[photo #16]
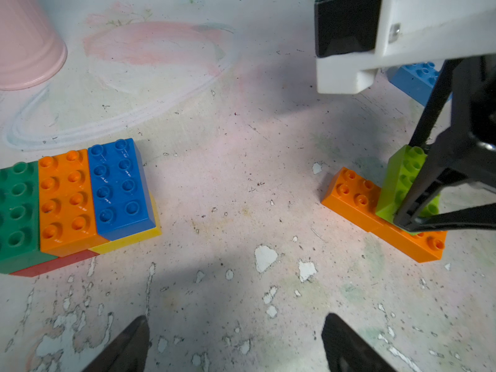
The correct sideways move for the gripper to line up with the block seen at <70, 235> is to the left.
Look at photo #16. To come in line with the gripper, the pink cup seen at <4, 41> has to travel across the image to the right.
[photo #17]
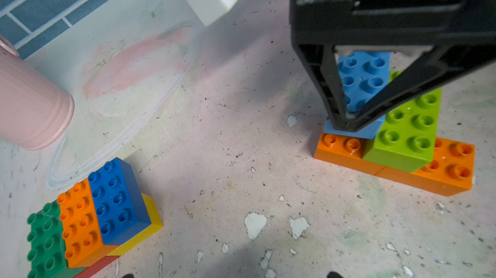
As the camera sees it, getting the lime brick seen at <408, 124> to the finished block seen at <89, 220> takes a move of 8.9 in to the left, 2.6 in down and 1.2 in forward.
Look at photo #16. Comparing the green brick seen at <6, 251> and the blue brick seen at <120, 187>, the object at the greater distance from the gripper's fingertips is the green brick.
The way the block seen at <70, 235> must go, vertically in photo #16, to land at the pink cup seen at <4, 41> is up.
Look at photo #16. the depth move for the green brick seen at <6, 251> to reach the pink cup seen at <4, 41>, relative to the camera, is farther
